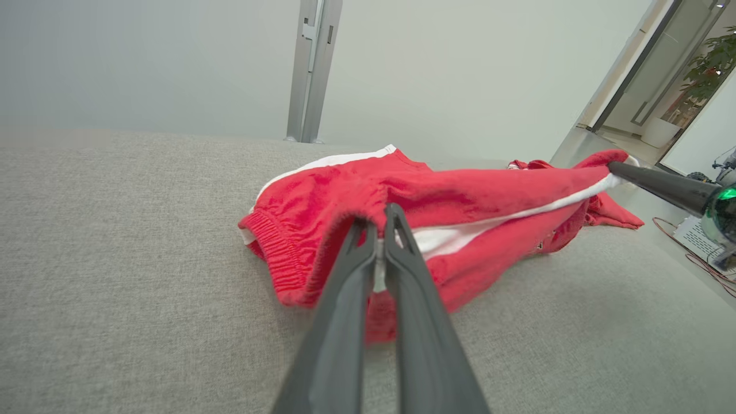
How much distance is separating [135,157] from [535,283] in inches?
16.46

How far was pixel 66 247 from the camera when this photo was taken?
17.8 cm

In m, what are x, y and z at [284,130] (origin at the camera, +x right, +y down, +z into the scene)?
(-0.204, -0.163, 0.682)

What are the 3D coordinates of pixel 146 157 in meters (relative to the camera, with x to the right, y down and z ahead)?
(-0.226, -0.040, 0.279)

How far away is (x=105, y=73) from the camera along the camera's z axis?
0.501 metres

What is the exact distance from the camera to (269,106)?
0.638 metres

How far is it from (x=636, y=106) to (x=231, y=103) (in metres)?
5.013

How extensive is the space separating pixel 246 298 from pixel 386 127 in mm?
652

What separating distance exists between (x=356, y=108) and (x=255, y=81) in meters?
0.241

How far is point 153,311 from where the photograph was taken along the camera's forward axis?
0.162 meters

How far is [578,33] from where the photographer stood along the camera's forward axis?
786 millimetres

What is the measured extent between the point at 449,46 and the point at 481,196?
26.86 inches

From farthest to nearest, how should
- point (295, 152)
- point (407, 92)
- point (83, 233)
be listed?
point (407, 92) > point (295, 152) > point (83, 233)

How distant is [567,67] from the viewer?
84.7 cm

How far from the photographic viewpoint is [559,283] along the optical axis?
11.30 inches

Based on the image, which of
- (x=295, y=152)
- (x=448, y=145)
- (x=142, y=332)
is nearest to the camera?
(x=142, y=332)

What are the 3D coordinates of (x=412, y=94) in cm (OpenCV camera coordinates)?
(11.6, -26.9, 73.3)

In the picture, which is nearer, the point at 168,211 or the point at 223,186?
the point at 168,211

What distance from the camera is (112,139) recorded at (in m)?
0.296

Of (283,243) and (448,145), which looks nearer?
(283,243)

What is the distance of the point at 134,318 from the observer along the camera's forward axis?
0.156 metres

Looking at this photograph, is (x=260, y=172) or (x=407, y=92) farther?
(x=407, y=92)

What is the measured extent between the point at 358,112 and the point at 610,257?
578mm
